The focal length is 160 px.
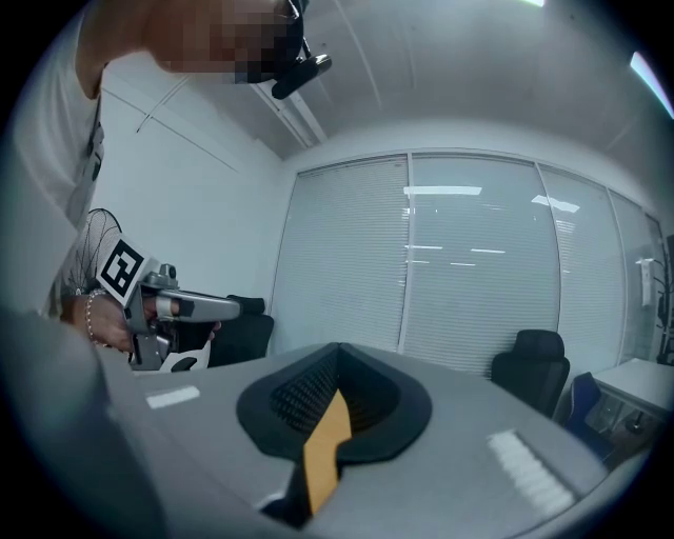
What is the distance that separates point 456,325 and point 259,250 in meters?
1.716

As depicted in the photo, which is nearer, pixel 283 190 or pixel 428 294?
pixel 428 294

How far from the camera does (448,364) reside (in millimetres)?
767

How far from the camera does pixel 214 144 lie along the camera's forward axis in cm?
94.3

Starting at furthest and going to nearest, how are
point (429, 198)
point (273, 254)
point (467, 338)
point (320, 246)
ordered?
point (273, 254)
point (320, 246)
point (429, 198)
point (467, 338)

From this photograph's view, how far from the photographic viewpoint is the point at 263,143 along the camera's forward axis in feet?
4.417

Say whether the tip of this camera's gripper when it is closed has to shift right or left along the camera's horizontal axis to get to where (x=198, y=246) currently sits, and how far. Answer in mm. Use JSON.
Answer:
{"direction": "left", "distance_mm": 1079}

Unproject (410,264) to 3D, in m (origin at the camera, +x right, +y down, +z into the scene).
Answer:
(0.446, -0.014, 0.943)

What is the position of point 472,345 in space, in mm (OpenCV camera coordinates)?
(795, 469, 724)

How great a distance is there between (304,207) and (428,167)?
1059 millimetres

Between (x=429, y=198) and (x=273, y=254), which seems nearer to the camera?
(x=429, y=198)

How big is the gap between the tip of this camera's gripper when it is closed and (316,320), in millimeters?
1096

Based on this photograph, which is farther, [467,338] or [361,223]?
[361,223]

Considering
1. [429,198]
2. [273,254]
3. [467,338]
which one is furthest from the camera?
[273,254]

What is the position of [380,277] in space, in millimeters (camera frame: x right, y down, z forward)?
(273, 67, 1009)

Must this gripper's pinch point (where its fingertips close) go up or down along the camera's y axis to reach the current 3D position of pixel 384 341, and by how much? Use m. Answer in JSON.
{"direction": "down", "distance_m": 0.421}

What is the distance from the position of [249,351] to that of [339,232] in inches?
46.05

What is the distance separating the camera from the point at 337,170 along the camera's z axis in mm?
1293

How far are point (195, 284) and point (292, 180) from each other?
131.2cm

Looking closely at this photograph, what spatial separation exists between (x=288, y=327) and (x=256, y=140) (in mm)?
1849

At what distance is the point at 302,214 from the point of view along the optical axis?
1351 millimetres

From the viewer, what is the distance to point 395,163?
109.5 cm

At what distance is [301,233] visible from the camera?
131.7 centimetres

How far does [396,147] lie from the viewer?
110.9 centimetres

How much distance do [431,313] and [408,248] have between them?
422 millimetres

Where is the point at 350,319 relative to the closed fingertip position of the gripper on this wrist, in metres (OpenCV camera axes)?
(0.085, 0.302, 0.936)

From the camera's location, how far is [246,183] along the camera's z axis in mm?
1282
